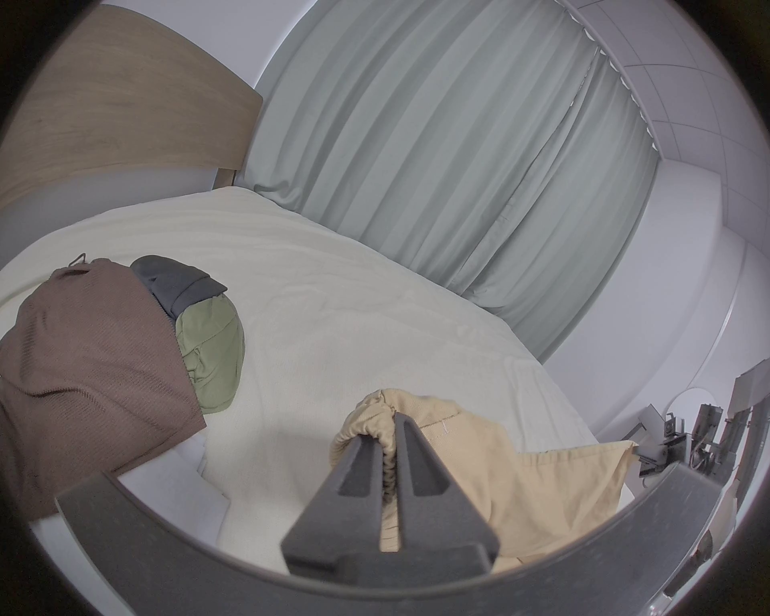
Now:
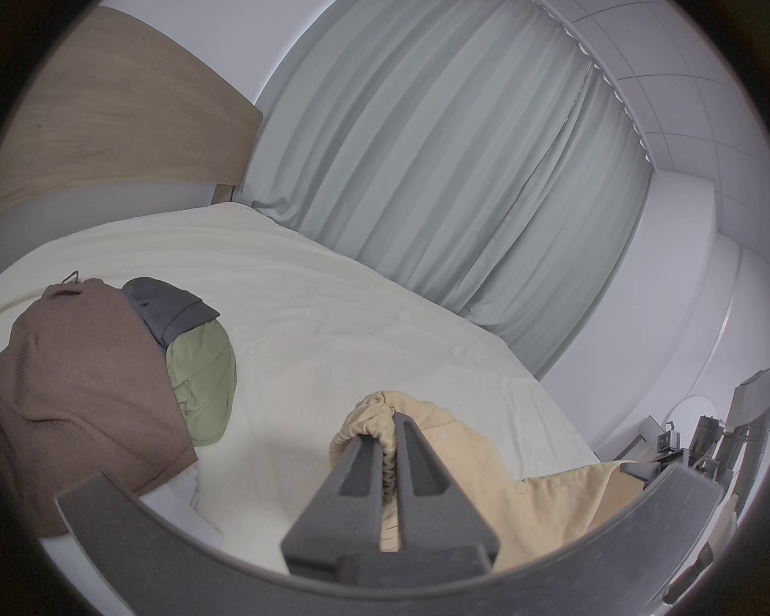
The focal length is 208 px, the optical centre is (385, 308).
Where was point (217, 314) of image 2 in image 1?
[224, 289]
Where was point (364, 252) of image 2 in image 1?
[367, 234]
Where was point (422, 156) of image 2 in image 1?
[425, 137]
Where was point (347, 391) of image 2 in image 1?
[354, 363]
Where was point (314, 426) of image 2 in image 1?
[321, 395]
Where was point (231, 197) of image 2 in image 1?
[233, 182]
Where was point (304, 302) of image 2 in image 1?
[309, 279]
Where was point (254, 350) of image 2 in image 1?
[261, 323]
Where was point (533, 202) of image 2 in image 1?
[538, 185]
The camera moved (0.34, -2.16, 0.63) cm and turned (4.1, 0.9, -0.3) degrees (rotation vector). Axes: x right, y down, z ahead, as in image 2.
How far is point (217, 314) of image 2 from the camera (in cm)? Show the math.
Same point in image 1: (224, 289)
Lens distortion: too large to triangulate
Depth ≈ 25.9 cm
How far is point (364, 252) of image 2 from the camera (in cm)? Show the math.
Same point in image 1: (367, 234)
Lens distortion: small
Without the rotation = (367, 234) rotated by (-4.1, -0.9, 0.3) degrees = (364, 250)
Shift in y = 250 − 252 = -2 px, too small to triangulate
Depth ≈ 113.3 cm
